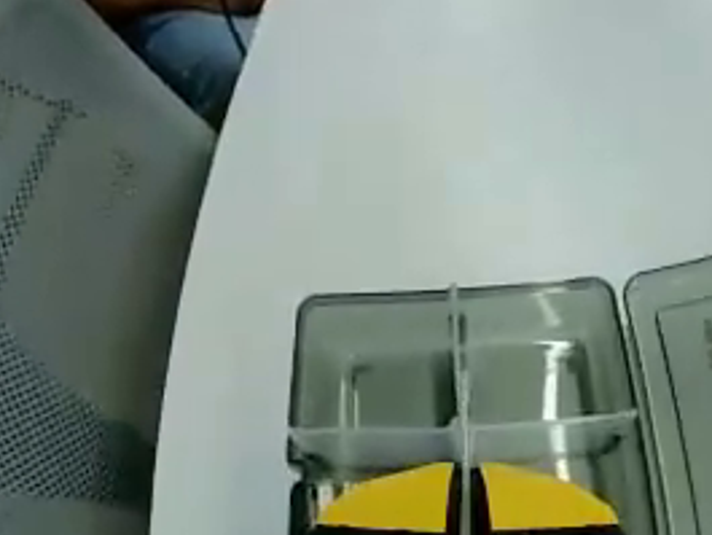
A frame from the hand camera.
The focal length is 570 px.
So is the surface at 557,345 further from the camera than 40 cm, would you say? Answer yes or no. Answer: no
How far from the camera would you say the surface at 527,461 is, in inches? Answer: 7.8 in
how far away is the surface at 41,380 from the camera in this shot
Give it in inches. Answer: 9.4 in
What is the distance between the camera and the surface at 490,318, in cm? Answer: 20.9 cm
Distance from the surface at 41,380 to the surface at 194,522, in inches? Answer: 3.9 in
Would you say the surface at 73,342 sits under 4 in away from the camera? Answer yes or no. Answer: no
